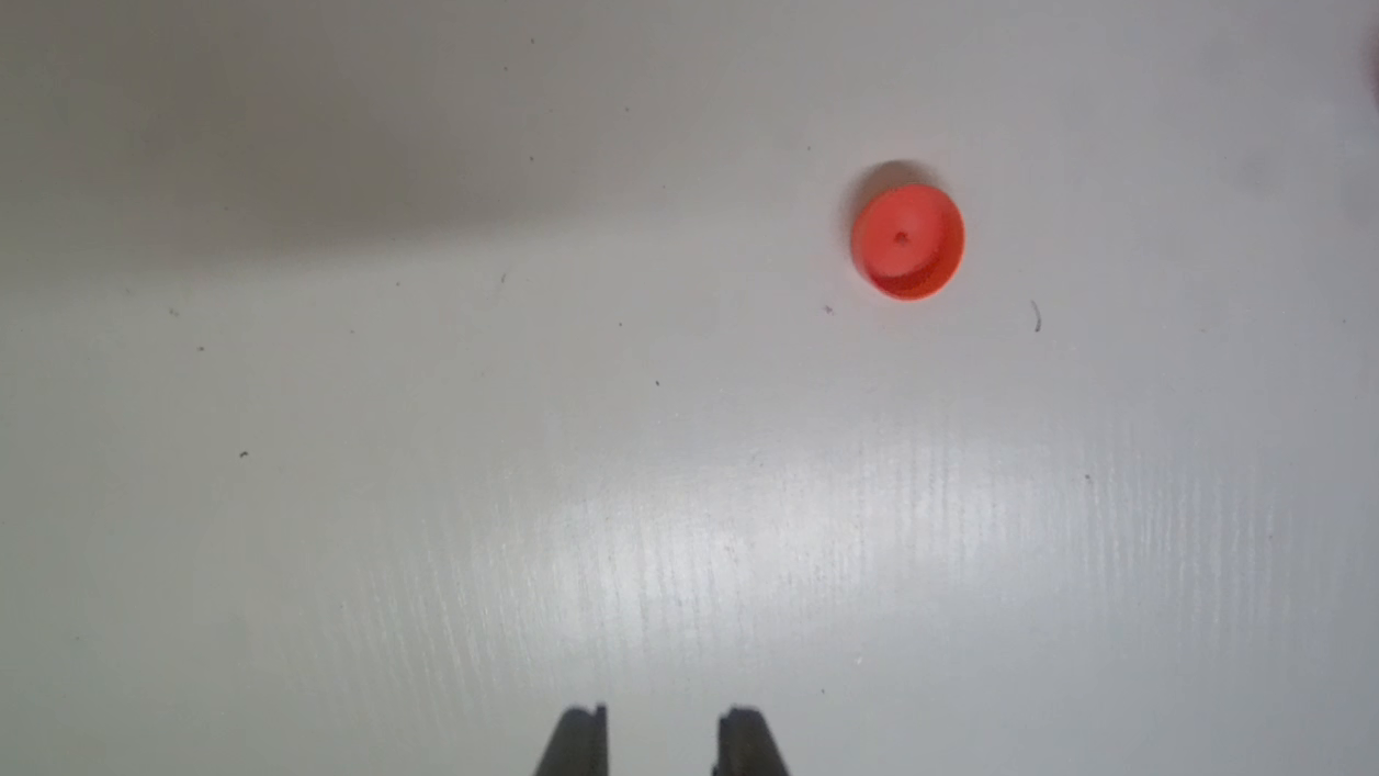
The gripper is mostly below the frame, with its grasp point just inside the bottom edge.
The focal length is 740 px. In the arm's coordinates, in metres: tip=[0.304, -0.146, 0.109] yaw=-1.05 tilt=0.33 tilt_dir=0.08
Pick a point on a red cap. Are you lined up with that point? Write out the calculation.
Red cap: pixel (912, 231)
Spot straight below the gripper: (611, 473)
Offset right in the picture ≈ 0.075 m
Offset up in the picture ≈ 0.057 m
Picture right, in the arm's axes = (cos(yaw), sin(yaw)) = (cos(-1.05), sin(-1.05)) = (0.498, -0.867)
Picture up, in the arm's axes = (-sin(yaw), cos(yaw)) = (0.867, 0.498)
Move = offset right × picture right + offset up × picture up = 0.075 × (0.498, -0.867) + 0.057 × (0.867, 0.498) = (0.087, -0.037) m
Target = tip + move = (0.304, -0.146) + (0.087, -0.037) = (0.391, -0.183) m
Length of the move = √(0.087² + (-0.037)²) = 0.095 m
Lined up (within 0.02 m)? 0.095 ≥ 0.02, so no
